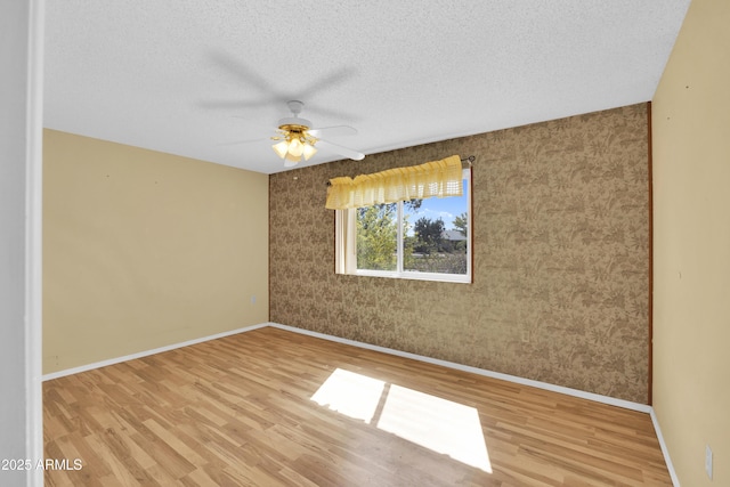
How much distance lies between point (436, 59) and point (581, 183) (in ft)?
5.46

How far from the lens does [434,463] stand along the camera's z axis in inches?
74.9

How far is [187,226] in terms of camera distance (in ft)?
13.4

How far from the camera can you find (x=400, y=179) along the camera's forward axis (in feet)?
11.7

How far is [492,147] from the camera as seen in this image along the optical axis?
308cm

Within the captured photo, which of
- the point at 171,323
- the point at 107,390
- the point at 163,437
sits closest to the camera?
the point at 163,437

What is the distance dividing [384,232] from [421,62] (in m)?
2.27

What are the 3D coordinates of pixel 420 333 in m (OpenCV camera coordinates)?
(0.61, 0.99, 3.52)

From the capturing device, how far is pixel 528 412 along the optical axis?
244 centimetres

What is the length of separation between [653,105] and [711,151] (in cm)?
142

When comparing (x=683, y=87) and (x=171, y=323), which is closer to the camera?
(x=683, y=87)

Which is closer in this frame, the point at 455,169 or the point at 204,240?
the point at 455,169

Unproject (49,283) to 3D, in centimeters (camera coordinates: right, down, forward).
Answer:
(-297, 38, 303)

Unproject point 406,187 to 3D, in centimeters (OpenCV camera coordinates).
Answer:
(46, -61, 353)

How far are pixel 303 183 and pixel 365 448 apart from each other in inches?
135

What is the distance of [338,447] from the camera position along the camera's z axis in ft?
6.68

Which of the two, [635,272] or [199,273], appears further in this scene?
[199,273]

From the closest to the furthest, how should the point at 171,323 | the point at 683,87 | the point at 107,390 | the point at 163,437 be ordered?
the point at 683,87 < the point at 163,437 < the point at 107,390 < the point at 171,323

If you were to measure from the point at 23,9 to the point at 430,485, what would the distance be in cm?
220

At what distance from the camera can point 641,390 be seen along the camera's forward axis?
2.47m

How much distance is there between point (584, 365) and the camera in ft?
8.73

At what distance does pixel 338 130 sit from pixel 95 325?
10.6 ft

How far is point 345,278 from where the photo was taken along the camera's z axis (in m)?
4.14
